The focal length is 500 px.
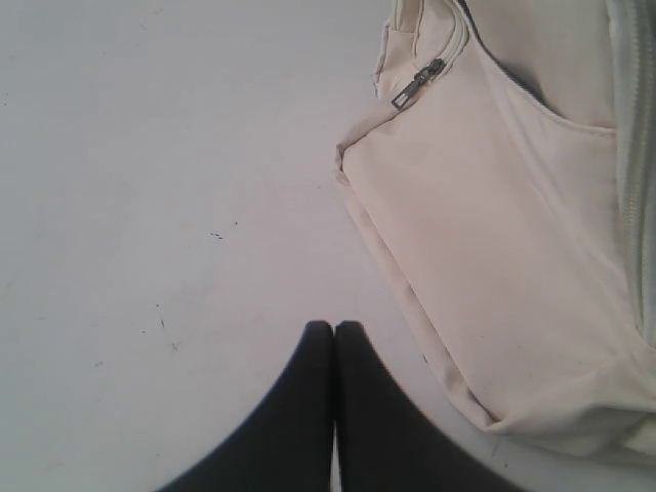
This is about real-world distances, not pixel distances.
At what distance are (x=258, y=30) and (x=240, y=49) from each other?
0.050m

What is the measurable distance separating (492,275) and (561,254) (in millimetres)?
37

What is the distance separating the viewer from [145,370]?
24.8cm

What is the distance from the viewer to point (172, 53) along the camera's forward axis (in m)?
0.490

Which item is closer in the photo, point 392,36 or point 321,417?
point 321,417

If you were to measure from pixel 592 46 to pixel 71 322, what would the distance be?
0.263 meters

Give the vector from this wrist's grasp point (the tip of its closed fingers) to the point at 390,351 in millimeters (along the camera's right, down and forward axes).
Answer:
(31, 34, 142)

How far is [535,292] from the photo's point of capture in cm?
22.4

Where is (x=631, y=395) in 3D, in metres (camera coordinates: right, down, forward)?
(0.108, 0.061, 0.181)

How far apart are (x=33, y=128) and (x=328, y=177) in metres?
0.229

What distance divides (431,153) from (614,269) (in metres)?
0.133

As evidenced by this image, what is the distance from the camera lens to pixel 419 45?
0.358 m

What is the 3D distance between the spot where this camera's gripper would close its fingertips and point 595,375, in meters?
0.126

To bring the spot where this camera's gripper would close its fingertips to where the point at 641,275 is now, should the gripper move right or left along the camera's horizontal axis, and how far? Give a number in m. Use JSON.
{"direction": "right", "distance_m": 0.104}

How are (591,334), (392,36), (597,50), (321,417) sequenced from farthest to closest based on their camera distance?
(392,36)
(591,334)
(597,50)
(321,417)

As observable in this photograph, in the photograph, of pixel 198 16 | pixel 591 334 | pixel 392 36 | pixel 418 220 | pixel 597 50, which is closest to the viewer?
pixel 597 50

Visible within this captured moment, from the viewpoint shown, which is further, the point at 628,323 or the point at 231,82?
the point at 231,82

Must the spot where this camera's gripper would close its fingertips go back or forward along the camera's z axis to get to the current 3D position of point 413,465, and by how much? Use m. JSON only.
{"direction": "back", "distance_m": 0.056}

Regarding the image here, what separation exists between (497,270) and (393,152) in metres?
0.110

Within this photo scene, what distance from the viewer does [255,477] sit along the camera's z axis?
0.200 feet

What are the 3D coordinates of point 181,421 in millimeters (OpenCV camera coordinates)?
(-66, 90, 231)

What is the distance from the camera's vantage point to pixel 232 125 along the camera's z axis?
0.405 meters

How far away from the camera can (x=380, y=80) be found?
42.4cm

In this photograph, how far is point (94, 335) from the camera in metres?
0.261

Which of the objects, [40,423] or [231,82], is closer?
[40,423]

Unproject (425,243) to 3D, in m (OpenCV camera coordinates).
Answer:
(0.055, 0.011, 0.280)

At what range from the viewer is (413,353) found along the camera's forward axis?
0.857 feet
